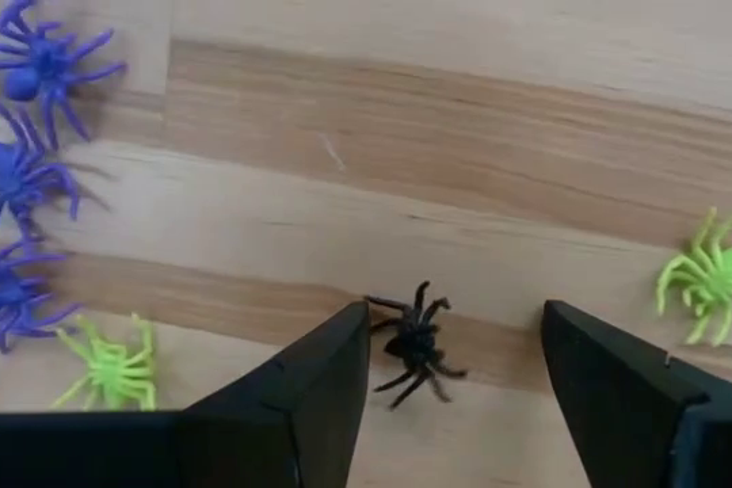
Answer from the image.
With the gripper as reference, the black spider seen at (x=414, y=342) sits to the left.
